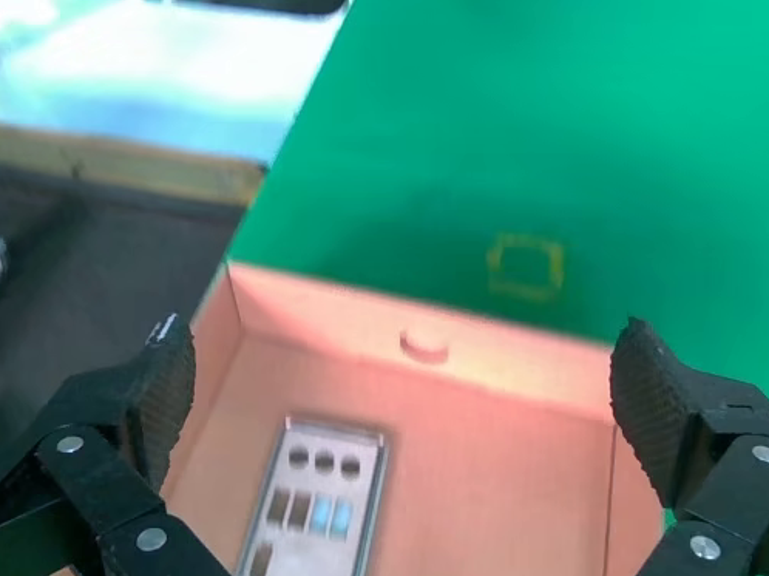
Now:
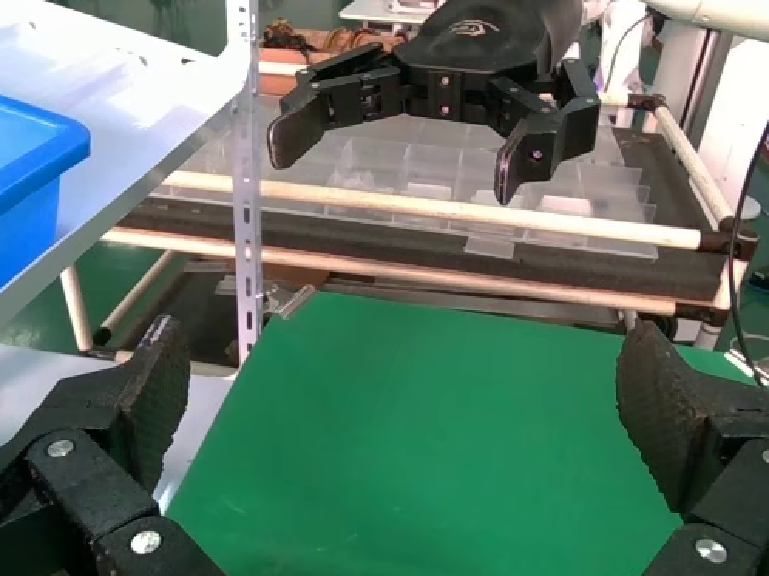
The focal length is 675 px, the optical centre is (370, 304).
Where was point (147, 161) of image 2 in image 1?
out of view
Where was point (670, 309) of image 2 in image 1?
out of view
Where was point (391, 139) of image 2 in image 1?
out of view
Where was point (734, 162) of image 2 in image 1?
out of view
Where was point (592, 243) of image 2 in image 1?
out of view
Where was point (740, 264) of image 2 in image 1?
out of view
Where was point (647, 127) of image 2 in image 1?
out of view
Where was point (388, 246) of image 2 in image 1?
out of view
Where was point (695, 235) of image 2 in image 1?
out of view
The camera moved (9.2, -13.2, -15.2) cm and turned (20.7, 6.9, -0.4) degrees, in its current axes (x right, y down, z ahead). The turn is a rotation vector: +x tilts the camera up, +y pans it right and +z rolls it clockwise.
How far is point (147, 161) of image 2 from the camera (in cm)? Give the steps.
Match in image 1: out of view, so can't triangulate
Estimated depth ≈ 49.3 cm
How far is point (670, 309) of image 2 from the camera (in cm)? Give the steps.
Match in image 1: out of view, so can't triangulate
Estimated depth ≈ 97.5 cm
